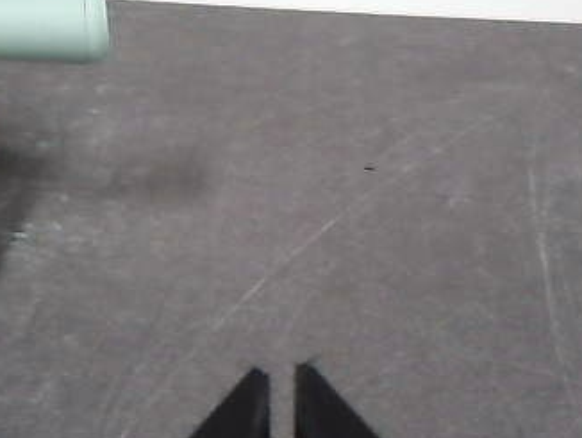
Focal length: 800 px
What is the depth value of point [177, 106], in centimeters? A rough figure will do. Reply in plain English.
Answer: Measured from the camera, point [177, 106] is 52 cm away.
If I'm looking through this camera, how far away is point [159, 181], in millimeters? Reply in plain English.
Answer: Point [159, 181] appears at a camera distance of 435 mm.
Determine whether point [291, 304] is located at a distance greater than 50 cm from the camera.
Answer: no
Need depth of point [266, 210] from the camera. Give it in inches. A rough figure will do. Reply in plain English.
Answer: Measured from the camera, point [266, 210] is 16 in away.
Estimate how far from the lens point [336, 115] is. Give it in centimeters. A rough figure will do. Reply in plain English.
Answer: Measured from the camera, point [336, 115] is 52 cm away.
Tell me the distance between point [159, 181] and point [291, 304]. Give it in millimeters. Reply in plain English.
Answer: The straight-line distance between point [159, 181] and point [291, 304] is 124 mm.
